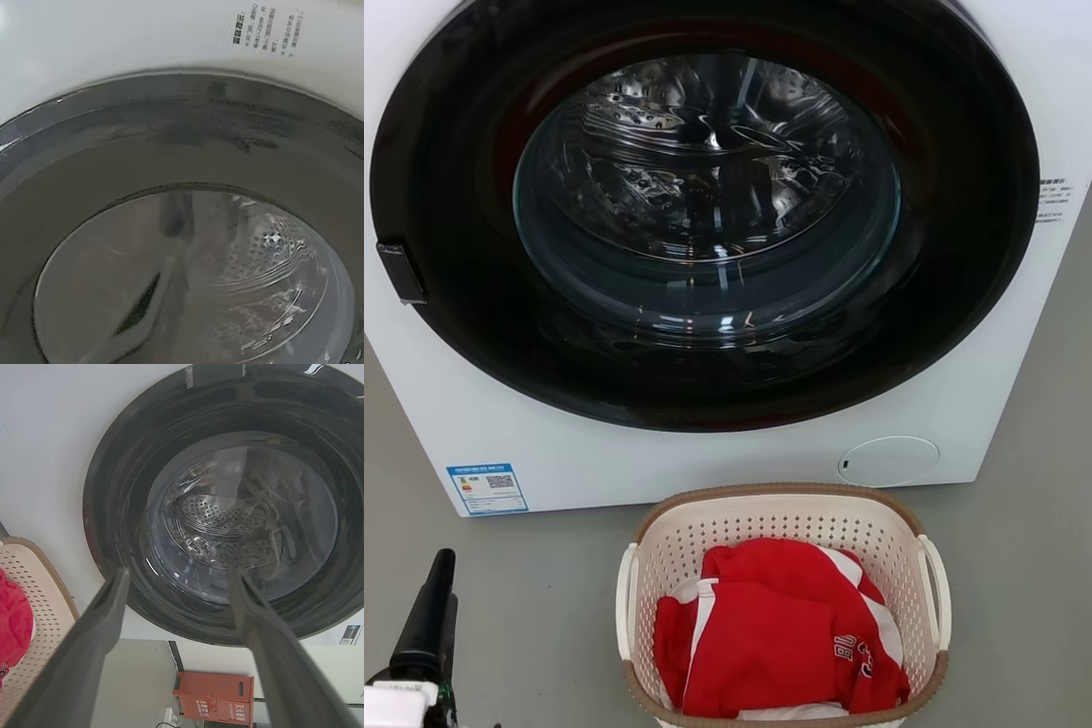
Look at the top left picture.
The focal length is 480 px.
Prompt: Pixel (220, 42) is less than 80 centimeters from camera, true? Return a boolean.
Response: True

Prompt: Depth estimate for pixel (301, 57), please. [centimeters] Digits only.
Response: 31.9

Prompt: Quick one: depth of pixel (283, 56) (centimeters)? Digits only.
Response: 32.0

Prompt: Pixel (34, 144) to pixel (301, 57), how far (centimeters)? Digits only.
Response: 19.0

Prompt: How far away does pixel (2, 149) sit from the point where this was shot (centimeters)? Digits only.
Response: 35.0

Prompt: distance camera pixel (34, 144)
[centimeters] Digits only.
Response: 34.4

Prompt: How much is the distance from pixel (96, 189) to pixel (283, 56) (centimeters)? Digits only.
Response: 16.1

